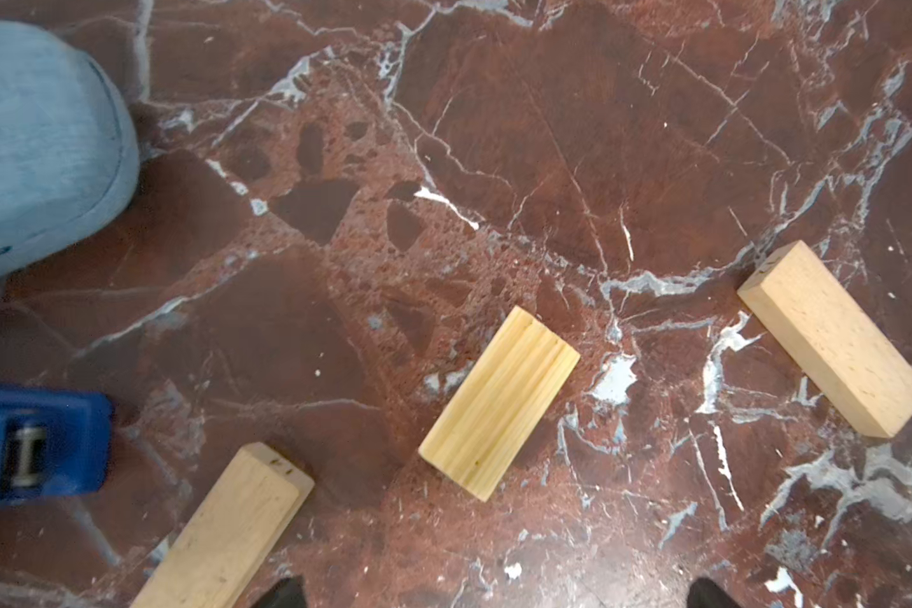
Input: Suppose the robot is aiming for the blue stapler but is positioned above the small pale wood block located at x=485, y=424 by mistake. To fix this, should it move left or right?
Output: left
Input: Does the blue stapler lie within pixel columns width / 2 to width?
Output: no
